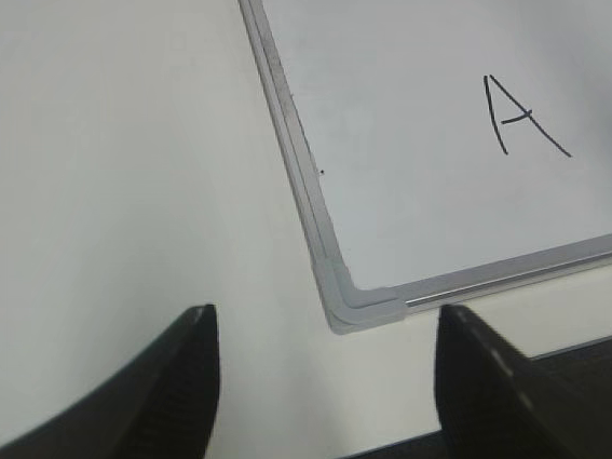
(1) Report the depth value at the surface at (59, 246). Give it in mm. Roughly is fine.
Solution: About 371 millimetres.
(2) What's the camera depth reading for the surface at (135, 122) in mm? Roughly is fine.
Solution: About 418 millimetres.
(3) Range to the surface at (58, 230) in mm? Roughly is fine.
Solution: About 377 millimetres.
